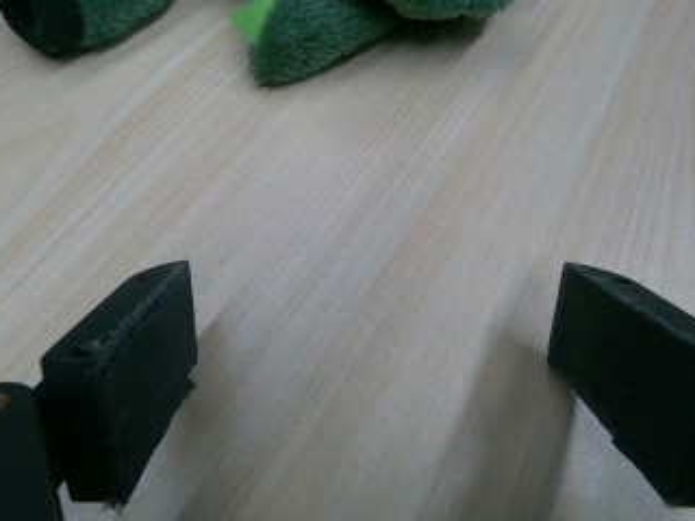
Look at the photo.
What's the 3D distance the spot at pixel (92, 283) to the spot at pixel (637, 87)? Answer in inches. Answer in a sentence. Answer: The estimated distance from the spot at pixel (637, 87) to the spot at pixel (92, 283) is 6.5 inches.
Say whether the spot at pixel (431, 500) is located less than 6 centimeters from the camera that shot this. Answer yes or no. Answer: no
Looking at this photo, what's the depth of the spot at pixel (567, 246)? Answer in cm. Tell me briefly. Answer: The depth of the spot at pixel (567, 246) is 11.9 centimeters.
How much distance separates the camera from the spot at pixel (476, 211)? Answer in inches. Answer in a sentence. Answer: The camera sees the spot at pixel (476, 211) at a depth of 4.9 inches.
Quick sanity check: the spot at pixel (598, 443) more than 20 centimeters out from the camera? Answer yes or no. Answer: no
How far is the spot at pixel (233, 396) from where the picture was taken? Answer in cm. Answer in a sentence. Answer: From the viewpoint of this photo, the spot at pixel (233, 396) is 9.9 centimeters away.
